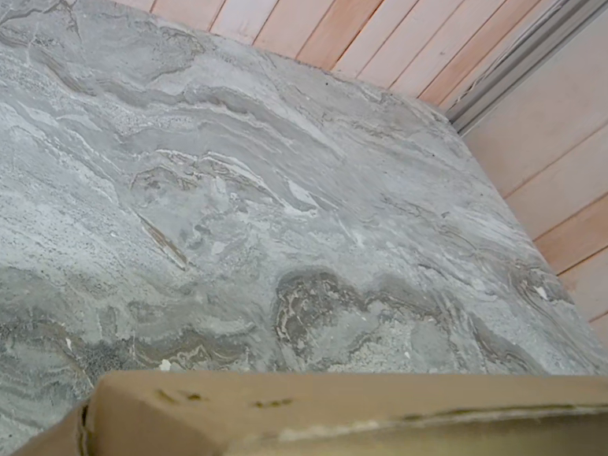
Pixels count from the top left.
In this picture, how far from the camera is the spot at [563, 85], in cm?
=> About 88.1 cm.
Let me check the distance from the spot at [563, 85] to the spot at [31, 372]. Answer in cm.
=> About 82.7 cm.
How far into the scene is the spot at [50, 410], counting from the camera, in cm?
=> About 24.8 cm.
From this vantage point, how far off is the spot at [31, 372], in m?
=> About 0.252 m.
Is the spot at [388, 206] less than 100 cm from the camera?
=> Yes.
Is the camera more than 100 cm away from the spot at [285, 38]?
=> No.
